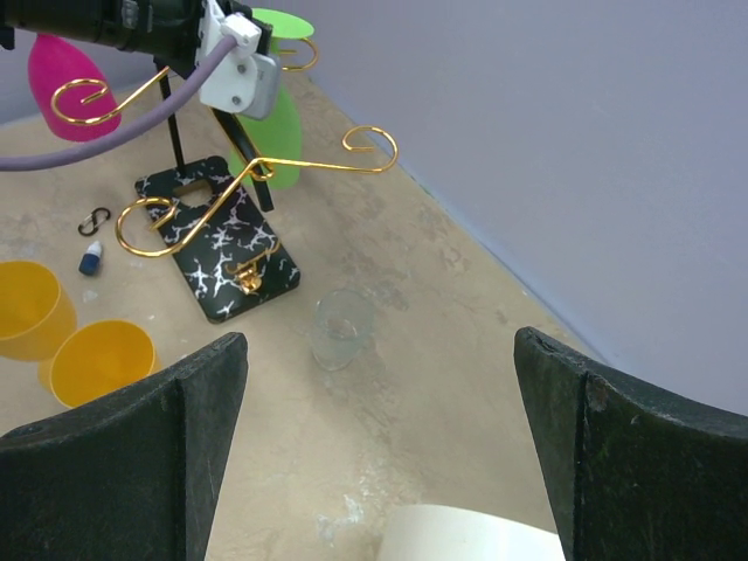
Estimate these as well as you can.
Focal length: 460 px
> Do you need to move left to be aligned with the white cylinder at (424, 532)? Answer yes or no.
no
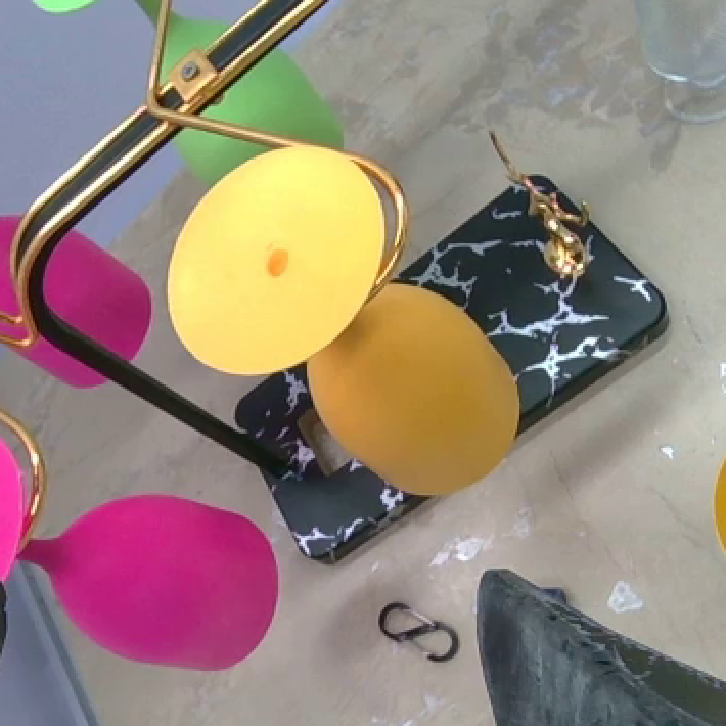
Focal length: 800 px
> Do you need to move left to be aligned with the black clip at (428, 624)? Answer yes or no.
no
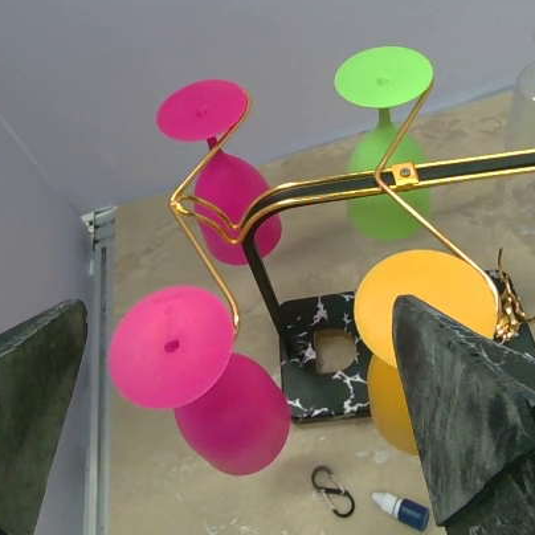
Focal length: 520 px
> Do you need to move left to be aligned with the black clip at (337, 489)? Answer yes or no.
no
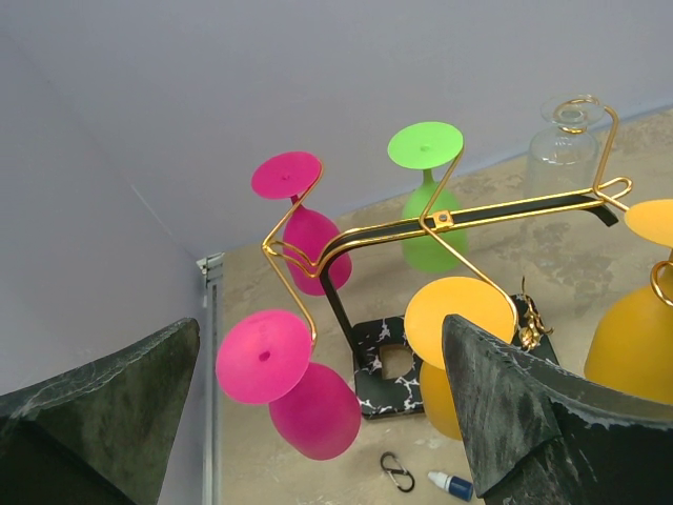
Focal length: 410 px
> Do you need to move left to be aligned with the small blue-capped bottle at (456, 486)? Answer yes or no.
no
